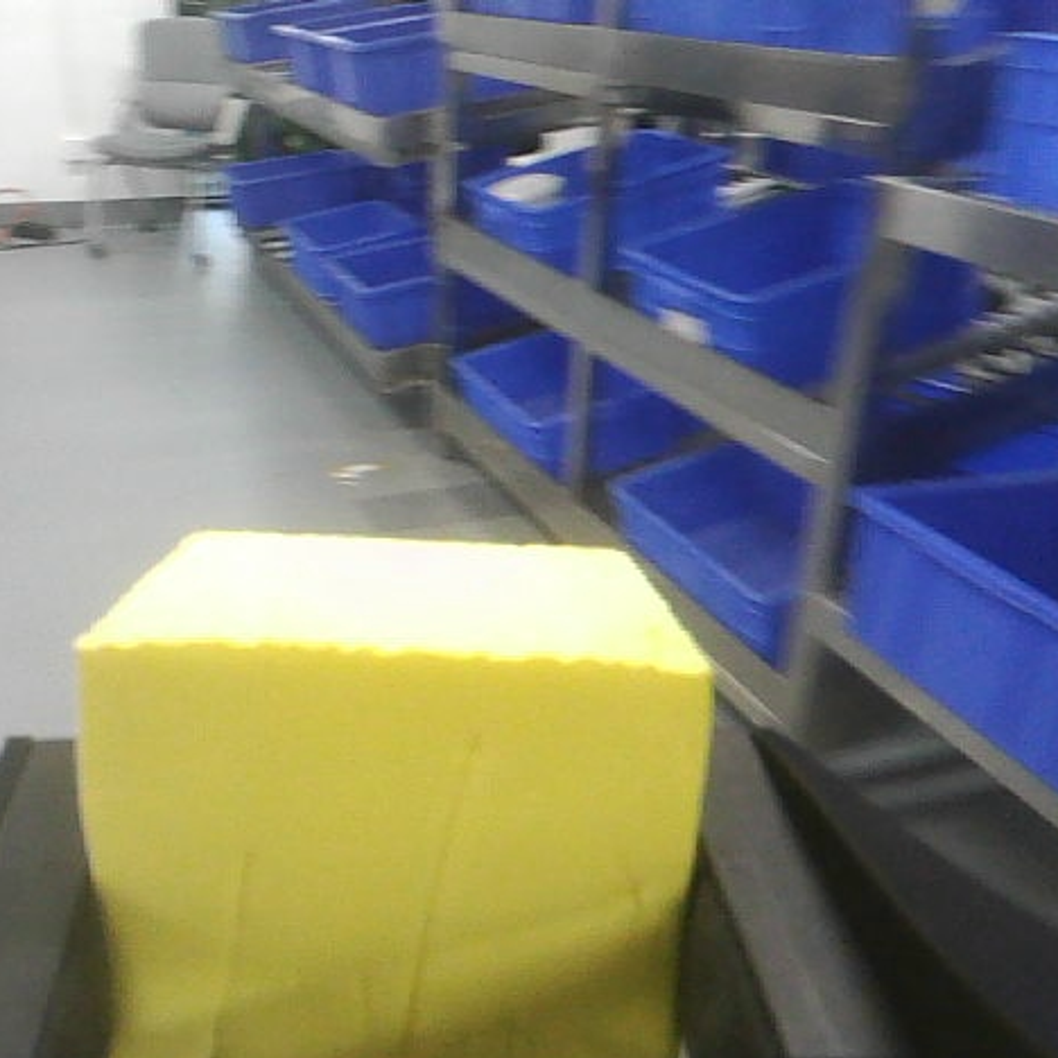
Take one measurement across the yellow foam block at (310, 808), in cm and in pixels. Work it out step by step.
Real size ≈ 4.9 cm
Endpoints: (82, 808), (699, 808)
Size in pixels = 699 - 82 = 617 px
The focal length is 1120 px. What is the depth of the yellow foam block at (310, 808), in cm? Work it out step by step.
Distance from the camera = focal length · real size / size in pixels = 1120 · 4.9 / 617 = 8.9 cm
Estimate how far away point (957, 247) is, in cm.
114.0
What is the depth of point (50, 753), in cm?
10.5
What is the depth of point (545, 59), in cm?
196.0
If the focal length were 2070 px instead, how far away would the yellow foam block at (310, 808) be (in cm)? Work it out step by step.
Distance from the camera = focal length · real size / size in pixels = 2070 · 4.9 / 617 = 16.4 cm
